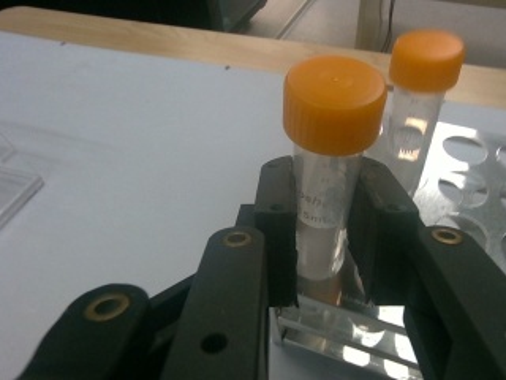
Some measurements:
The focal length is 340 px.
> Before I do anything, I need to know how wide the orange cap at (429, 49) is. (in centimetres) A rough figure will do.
~2 centimetres
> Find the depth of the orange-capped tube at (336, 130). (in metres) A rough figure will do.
~0.07 metres
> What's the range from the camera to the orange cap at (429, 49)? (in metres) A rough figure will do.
~0.10 metres
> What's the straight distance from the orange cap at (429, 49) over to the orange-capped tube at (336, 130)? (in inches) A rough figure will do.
~2 inches
